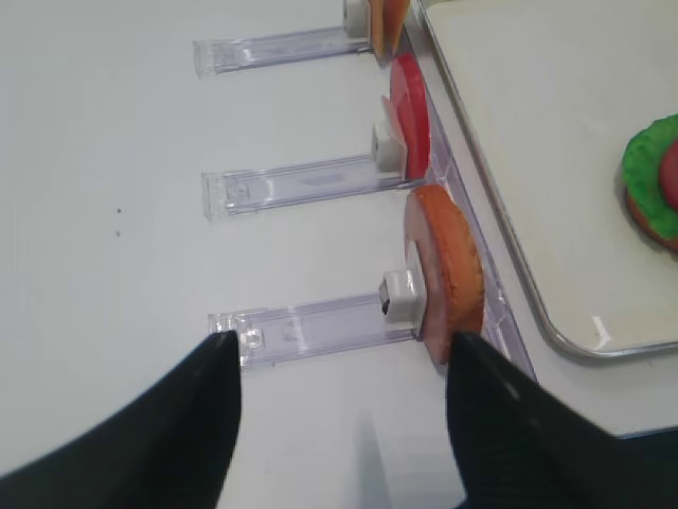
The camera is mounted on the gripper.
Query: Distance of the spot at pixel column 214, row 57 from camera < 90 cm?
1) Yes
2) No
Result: 1
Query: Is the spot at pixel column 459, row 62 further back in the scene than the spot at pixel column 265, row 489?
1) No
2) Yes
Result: 2
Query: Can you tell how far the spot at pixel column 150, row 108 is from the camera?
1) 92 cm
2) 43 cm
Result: 2
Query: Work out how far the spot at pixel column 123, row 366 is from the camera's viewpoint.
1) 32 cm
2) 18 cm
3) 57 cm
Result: 1
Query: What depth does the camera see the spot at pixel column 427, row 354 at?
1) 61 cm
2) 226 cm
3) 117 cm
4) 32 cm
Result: 4
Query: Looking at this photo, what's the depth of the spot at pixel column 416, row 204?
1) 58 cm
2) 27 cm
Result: 2
